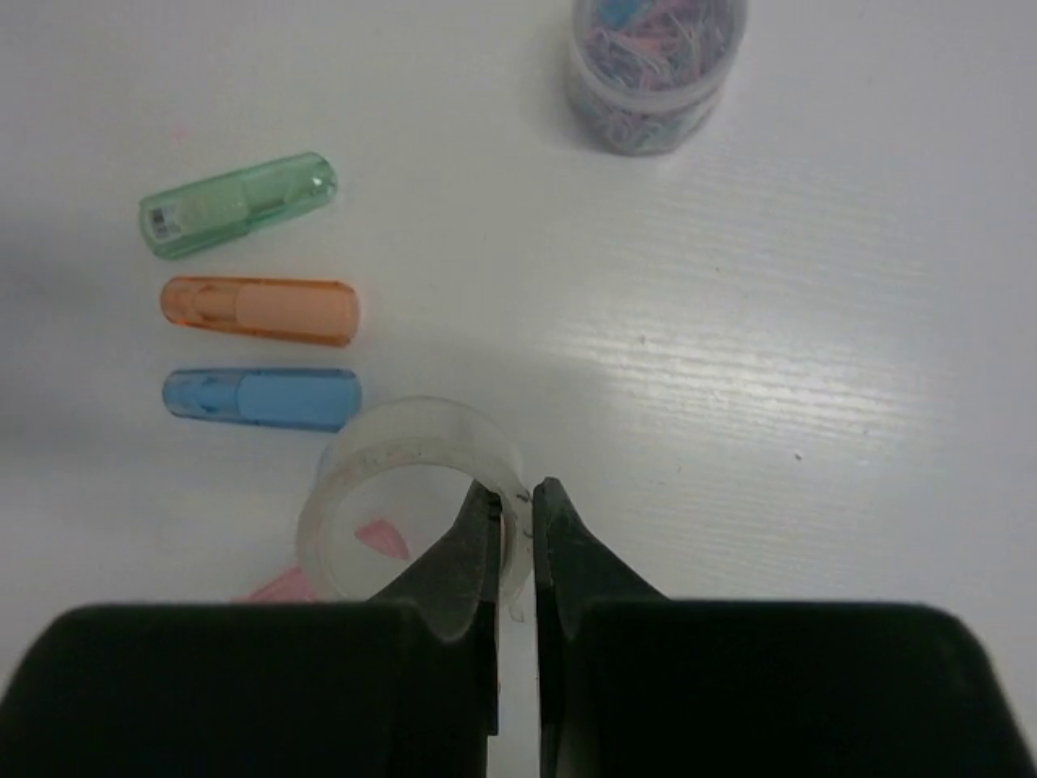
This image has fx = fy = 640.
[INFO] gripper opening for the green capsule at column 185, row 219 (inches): 1
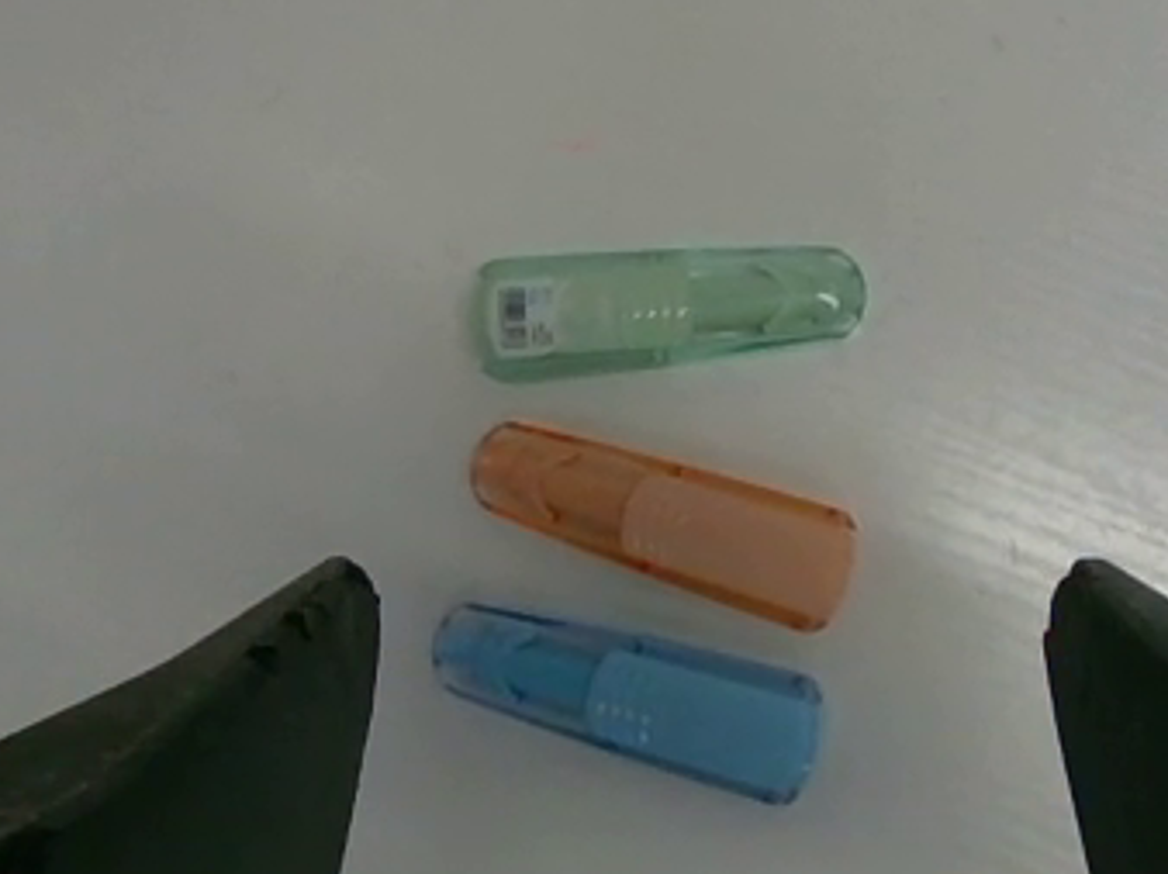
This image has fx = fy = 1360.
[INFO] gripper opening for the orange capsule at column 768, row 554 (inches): 1
